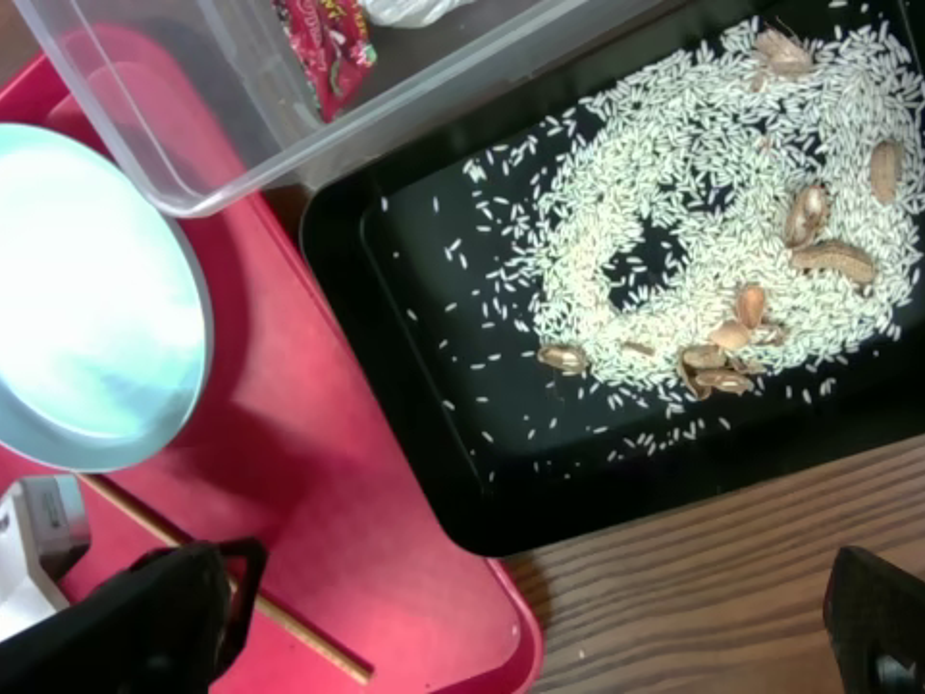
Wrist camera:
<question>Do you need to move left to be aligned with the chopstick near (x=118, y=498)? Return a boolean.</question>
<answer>True</answer>
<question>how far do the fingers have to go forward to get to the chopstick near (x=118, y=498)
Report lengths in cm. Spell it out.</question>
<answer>Twenty-three centimetres.</answer>
